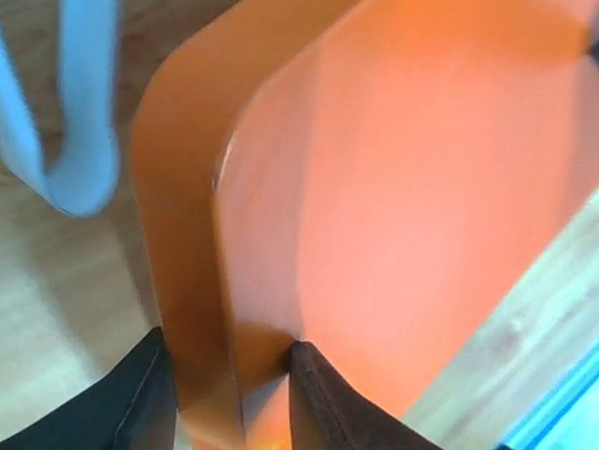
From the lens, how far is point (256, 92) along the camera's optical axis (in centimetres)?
10.1

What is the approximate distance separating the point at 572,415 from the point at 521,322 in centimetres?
24.4

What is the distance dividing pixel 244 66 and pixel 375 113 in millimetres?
42

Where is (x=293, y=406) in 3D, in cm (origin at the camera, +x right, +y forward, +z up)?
(-0.1, 12.0, -3.6)

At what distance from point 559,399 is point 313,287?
1.631ft

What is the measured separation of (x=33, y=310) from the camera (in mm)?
160

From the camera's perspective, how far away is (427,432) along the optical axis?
1.246ft

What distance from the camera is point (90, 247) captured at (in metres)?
0.166

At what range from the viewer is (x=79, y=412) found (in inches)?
3.47

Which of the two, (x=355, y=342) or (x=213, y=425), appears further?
(x=355, y=342)

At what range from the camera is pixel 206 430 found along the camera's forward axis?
140 mm

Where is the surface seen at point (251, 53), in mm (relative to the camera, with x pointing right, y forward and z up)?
(-8, 107, 29)

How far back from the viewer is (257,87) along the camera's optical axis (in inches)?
3.99

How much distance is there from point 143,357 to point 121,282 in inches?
2.59

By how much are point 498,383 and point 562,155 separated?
0.215m

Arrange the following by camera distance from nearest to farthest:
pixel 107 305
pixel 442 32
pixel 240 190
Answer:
pixel 240 190 → pixel 442 32 → pixel 107 305

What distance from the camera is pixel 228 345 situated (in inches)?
4.67

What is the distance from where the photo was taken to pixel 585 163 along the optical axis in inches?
12.14

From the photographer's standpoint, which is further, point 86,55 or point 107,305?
point 107,305

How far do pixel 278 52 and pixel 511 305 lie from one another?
1.064 ft

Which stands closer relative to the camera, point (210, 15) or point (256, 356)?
point (256, 356)

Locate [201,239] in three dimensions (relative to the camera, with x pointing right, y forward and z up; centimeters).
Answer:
(-1.7, 10.5, -0.3)

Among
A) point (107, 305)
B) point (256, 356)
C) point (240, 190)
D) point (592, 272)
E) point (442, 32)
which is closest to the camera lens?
point (240, 190)
